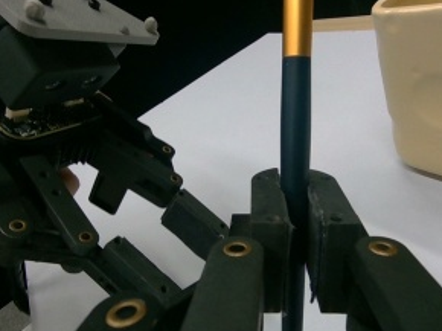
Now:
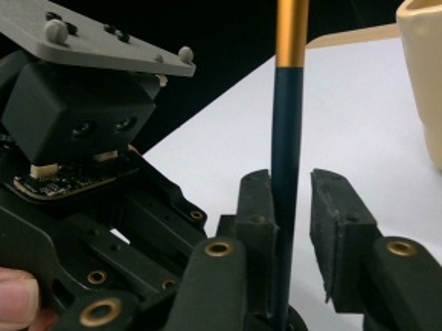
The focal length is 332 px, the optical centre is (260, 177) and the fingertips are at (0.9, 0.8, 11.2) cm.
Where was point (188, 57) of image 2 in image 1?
[153, 26]
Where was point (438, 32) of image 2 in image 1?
[407, 32]
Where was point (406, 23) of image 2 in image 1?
[379, 20]
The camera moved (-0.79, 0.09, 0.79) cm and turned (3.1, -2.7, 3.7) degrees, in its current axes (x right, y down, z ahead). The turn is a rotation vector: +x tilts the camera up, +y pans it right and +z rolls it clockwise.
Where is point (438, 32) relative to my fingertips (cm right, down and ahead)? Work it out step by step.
In image 1: (407, 32)
Lens distortion: small
Corrected for the turn = (407, 32) rotated by (-3.1, 2.7, -3.7) degrees = (413, 41)
Shift in x = 413 - 438 = -25 px
Pixels from centre = 413 - 260 = 153 px
Depth = (focal length * move right - pixels from centre * move ahead) / shift = (332 * (-0.79) - 153 * 0.79) / (-25) = (-262.28 - 120.87) / (-25) = -383.15 / (-25) = 15.3 cm
Right of the camera = (x - centre x) * depth / focal length = (438 - 260) * 15.3 / 332 = 8.2 cm
Down from the camera = (y - centre y) * depth / focal length = (32 - 177) * 15.3 / 332 = -6.7 cm
Offset = (right, down, depth) - fingertips = (8.2, -6.7, 15.3) - (0.9, 0.8, 11.2) = (7.3, -7.5, 4.1) cm
If I closed now, would that point be between the fingertips? no
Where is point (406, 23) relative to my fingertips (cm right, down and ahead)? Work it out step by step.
In image 1: (379, 20)
Lens distortion: small
Corrected for the turn = (379, 20) rotated by (-3.1, 2.7, -3.7) degrees = (384, 31)
Shift in x = 384 - 406 = -22 px
Pixels from centre = 384 - 260 = 124 px
Depth = (focal length * move right - pixels from centre * move ahead) / shift = (332 * (-0.79) - 124 * 0.79) / (-22) = (-262.28 - 97.96) / (-22) = -360.24 / (-22) = 16.4 cm
Right of the camera = (x - centre x) * depth / focal length = (406 - 260) * 16.4 / 332 = 7.2 cm
Down from the camera = (y - centre y) * depth / focal length = (23 - 177) * 16.4 / 332 = -7.6 cm
Offset = (right, down, depth) - fingertips = (7.2, -7.6, 16.4) - (0.9, 0.8, 11.2) = (6.3, -8.4, 5.2) cm
If I closed now, would that point be between the fingertips? no
